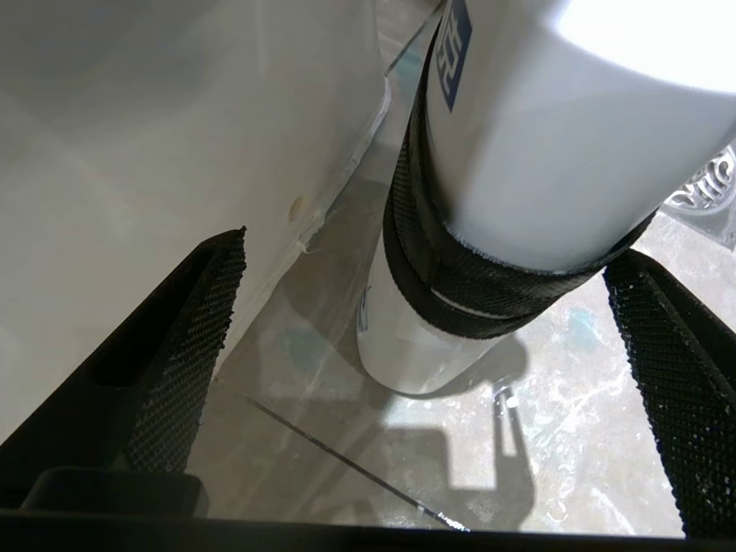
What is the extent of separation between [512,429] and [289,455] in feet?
0.361

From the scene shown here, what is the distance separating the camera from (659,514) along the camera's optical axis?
235 millimetres

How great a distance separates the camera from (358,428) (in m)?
0.238

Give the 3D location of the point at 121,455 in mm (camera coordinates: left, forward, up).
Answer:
(33, 65, -24)

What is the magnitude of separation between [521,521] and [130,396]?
21.6 cm

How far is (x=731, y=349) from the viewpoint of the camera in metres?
0.087

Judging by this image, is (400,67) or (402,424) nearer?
(402,424)

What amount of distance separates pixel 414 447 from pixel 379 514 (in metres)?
0.034

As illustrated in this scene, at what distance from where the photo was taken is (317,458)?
0.762 feet

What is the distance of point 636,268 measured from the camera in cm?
10.8

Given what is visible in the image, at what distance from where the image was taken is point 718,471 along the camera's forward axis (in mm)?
77

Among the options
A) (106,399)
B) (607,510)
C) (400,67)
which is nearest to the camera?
(106,399)

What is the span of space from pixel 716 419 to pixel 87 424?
0.096 meters

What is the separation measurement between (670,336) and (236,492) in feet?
0.655

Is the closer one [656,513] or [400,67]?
[656,513]

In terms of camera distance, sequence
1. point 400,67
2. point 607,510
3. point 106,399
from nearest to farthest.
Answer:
point 106,399 < point 607,510 < point 400,67

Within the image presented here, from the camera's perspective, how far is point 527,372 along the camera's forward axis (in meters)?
0.253

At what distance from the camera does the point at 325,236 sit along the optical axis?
0.288m

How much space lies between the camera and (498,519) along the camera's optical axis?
23.1 centimetres

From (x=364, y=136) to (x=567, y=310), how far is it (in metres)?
0.167

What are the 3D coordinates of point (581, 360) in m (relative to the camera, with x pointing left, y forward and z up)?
(-0.112, 0.256, -0.045)

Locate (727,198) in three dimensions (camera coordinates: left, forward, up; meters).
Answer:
(-0.221, 0.295, 0.048)
